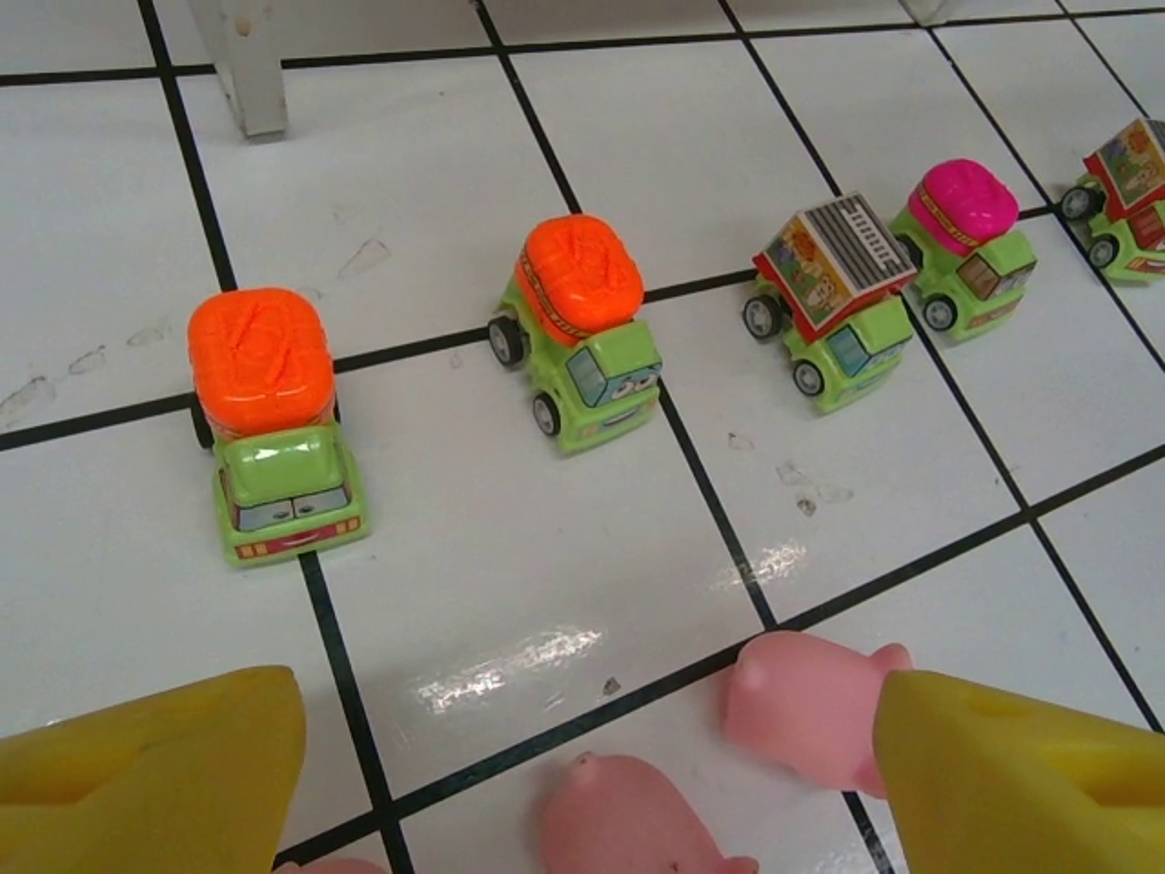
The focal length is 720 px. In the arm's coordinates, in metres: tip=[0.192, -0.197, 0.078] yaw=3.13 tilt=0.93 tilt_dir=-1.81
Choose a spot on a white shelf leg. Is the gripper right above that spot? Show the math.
White shelf leg: at (237, 28)
Going straight down, the gripper lands at: (492, 730)
Gap right in the picture ≈ -0.075 m
Gap up in the picture ≈ 0.148 m
Picture right, in the arm's axes = (cos(yaw), sin(yaw)) = (cos(3.13), sin(3.13)) = (-1.000, 0.012)
Picture up, in the arm's axes = (-sin(yaw), cos(yaw)) = (-0.012, -1.000)
Move = gap right × picture right + gap up × picture up = -0.075 × (-1.000, 0.012) + 0.148 × (-0.012, -1.000) = (0.073, -0.149) m
New position = tip + move = (0.192, -0.197) + (0.073, -0.149) = (0.265, -0.346) m
Length of the move = √(0.073² + (-0.149)²) = 0.166 m
Lined up (within 0.02 m)? 0.166 ≥ 0.02, so no
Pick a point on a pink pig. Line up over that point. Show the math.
Pink pig: at (803, 692)
Going straight down, the gripper lands at: (492, 730)
Gap right in the picture ≈ 0.061 m
Gap up in the picture ≈ 0.008 m
Picture right, in the arm's axes = (cos(yaw), sin(yaw)) = (cos(3.13), sin(3.13)) = (-1.000, 0.012)
Picture up, in the arm's axes = (-sin(yaw), cos(yaw)) = (-0.012, -1.000)
Move = gap right × picture right + gap up × picture up = 0.061 × (-1.000, 0.012) + 0.008 × (-0.012, -1.000) = (-0.061, -0.007) m
New position = tip + move = (0.192, -0.197) + (-0.061, -0.007) = (0.131, -0.204) m
Length of the move = √((-0.061)² + (-0.007)²) = 0.061 m
Already lined up (within 0.02 m)? 0.061 ≥ 0.02, so no
